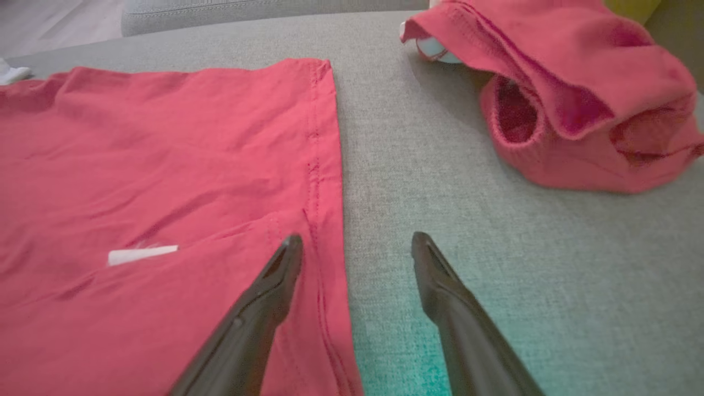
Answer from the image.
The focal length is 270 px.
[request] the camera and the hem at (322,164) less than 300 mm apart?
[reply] yep
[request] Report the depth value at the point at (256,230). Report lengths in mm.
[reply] approx. 115 mm
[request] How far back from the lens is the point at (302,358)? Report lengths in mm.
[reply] approx. 96 mm
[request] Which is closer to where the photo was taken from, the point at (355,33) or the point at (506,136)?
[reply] the point at (506,136)
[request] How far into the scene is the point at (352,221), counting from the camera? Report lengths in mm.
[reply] approx. 128 mm
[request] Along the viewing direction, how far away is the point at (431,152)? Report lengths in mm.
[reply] approx. 151 mm
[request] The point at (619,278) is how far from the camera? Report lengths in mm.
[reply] approx. 117 mm
